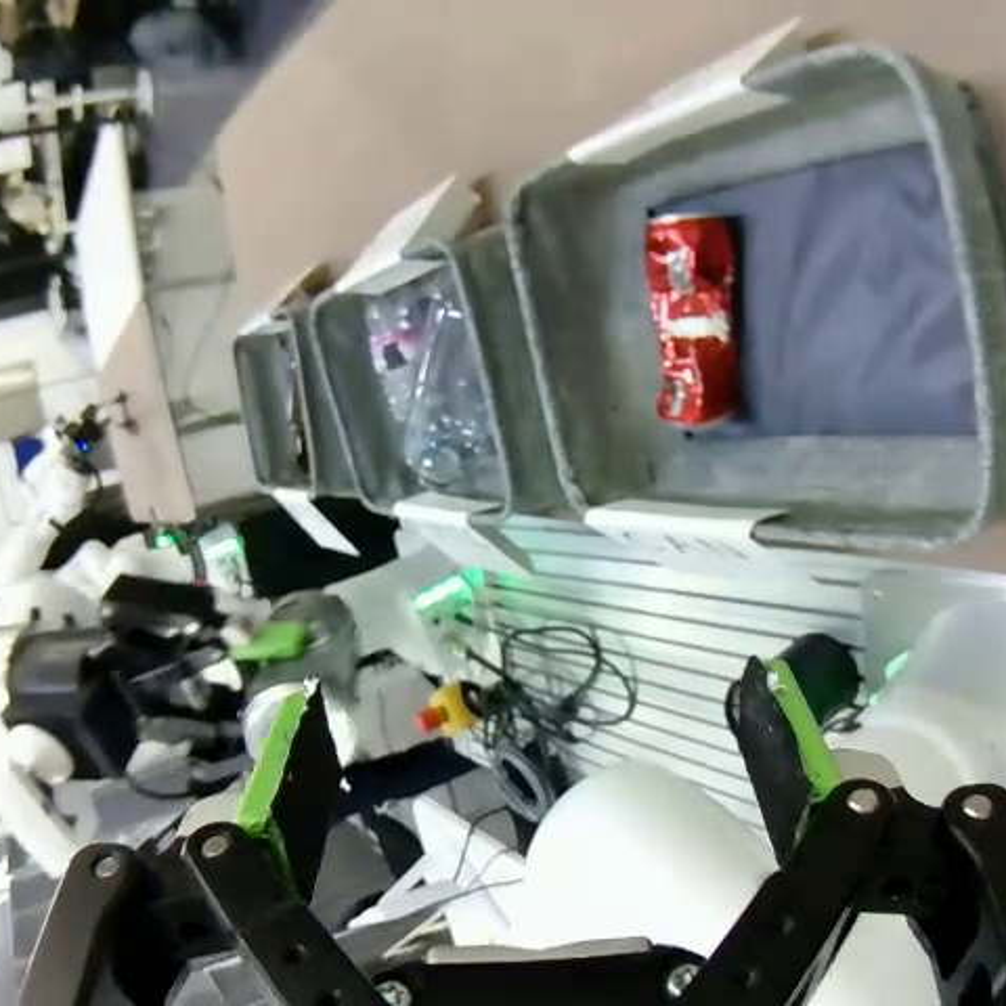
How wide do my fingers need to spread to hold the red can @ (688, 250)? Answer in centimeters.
4.8 cm

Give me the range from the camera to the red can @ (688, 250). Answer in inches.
16.8 in

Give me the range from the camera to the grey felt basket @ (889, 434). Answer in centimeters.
39.8 cm

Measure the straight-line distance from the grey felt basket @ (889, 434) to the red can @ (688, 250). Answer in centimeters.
15.9 cm

